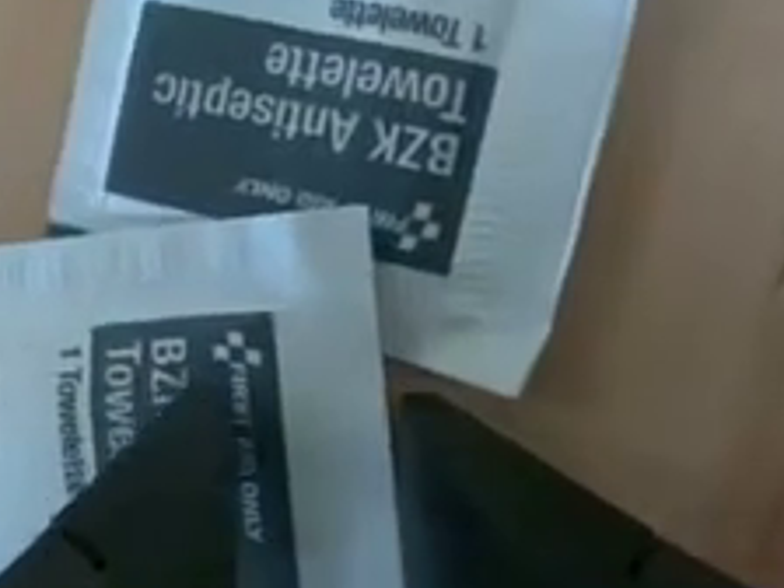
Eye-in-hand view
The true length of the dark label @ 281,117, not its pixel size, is 3.2 centimeters.
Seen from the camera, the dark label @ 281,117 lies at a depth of 9.9 centimeters.
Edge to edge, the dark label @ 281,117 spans 1.5 centimeters.
